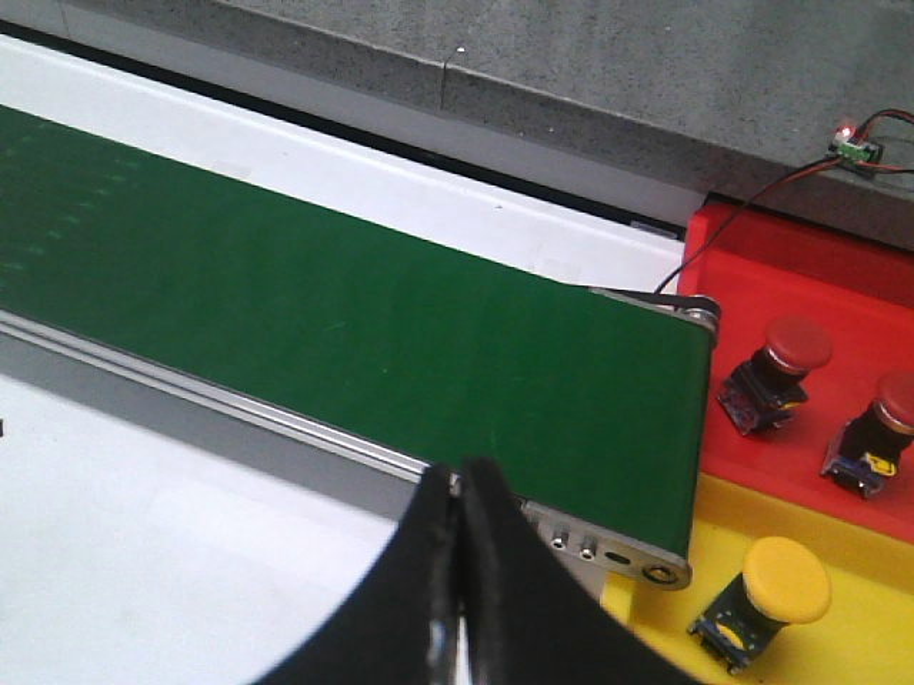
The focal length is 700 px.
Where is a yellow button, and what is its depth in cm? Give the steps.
Position in the image: (789, 585)
Opposite edges: (744, 580), (829, 580)
Size in the image = 829 - 744 = 85 px
True size ~ 3.7 cm
Distance = focal length * true size / size in the image = 700 * 3.7 / 85 = 30.5 cm
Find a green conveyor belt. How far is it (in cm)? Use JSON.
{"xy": [439, 353], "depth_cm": 38.2}
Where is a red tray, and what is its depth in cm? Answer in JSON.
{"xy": [769, 267], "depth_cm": 56.2}
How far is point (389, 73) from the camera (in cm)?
55.2
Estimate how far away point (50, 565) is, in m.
0.356
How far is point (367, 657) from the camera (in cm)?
6.4
